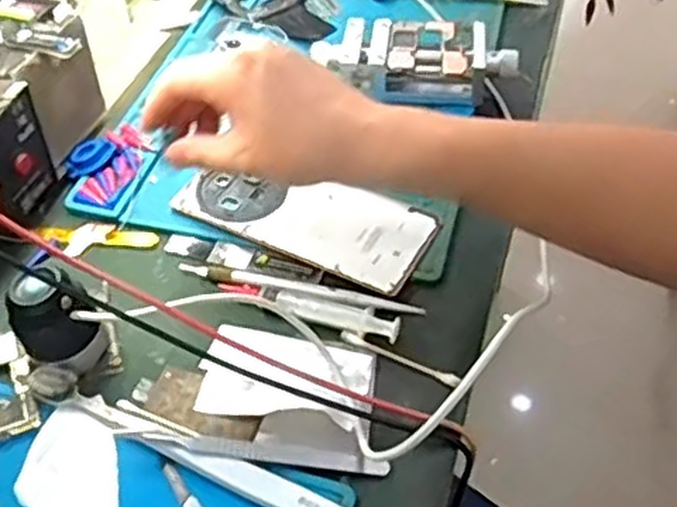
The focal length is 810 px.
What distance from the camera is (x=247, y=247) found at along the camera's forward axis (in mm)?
497

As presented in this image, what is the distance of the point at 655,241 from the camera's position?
16.01 inches

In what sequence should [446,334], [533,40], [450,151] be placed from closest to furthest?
[450,151], [446,334], [533,40]

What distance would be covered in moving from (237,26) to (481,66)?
22.1cm

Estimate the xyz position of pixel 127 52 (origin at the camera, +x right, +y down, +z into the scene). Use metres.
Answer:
(-0.178, -0.169, 0.669)

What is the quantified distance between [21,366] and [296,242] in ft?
0.564

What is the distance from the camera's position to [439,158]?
0.408 meters

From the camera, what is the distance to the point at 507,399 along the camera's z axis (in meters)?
1.239

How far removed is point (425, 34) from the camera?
56.9 centimetres

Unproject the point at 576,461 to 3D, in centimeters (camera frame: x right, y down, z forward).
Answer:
(34.8, 30.4, 121.6)

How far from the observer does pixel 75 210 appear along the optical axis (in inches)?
20.38

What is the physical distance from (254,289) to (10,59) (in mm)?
209

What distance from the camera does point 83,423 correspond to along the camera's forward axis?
0.405m

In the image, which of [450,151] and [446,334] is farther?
[446,334]

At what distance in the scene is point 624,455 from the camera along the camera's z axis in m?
1.211

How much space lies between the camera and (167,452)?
0.397 metres

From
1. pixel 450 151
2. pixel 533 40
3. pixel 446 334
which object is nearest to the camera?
pixel 450 151

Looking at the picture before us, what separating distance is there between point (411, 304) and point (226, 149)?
0.136 m

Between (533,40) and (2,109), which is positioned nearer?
(2,109)

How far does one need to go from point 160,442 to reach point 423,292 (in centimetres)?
17.2

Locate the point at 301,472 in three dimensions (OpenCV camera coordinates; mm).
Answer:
(-18, 105, 392)

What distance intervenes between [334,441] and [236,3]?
421 millimetres
